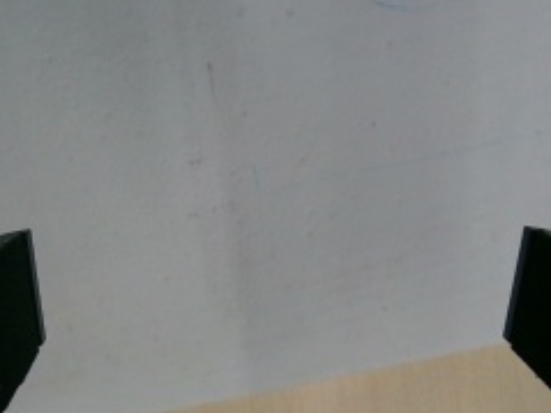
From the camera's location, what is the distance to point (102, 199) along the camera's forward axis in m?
0.24

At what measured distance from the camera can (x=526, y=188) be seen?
28.5 cm

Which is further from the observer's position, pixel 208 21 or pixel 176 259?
pixel 176 259

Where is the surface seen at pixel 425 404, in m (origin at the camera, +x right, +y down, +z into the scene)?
(0.100, 0.135, 0.349)

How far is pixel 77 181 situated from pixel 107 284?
0.191 ft

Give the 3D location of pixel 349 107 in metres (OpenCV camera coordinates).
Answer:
(0.035, -0.048, 0.250)

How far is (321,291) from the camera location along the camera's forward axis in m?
0.28

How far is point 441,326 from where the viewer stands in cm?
30.6

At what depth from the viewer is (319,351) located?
296mm

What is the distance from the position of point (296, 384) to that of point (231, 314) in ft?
0.21

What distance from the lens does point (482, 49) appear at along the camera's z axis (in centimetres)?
25.4

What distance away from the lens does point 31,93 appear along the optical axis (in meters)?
0.22

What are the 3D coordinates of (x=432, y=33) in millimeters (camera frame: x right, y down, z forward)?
(73, -81, 246)

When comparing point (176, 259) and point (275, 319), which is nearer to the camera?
point (176, 259)

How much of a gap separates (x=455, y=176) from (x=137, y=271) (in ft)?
0.57

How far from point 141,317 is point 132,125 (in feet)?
0.34

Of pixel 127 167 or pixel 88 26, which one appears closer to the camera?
pixel 88 26

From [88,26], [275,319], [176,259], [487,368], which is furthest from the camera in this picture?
[487,368]

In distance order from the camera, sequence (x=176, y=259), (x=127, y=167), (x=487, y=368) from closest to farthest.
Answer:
(x=127, y=167) < (x=176, y=259) < (x=487, y=368)

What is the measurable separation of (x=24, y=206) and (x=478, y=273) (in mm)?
249

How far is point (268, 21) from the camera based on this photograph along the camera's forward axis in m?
0.23

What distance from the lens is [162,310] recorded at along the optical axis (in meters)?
0.27

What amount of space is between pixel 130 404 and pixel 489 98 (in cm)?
25.6
